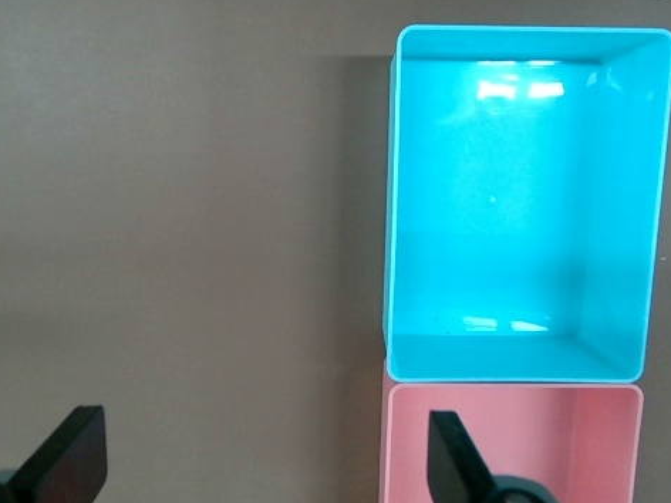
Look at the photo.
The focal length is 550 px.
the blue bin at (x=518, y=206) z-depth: 59.9 centimetres
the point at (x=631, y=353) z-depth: 53.3 centimetres
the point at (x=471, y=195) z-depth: 59.4 centimetres
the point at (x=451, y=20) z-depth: 55.9 centimetres
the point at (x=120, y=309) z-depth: 59.8 centimetres
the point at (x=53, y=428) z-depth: 62.0 centimetres
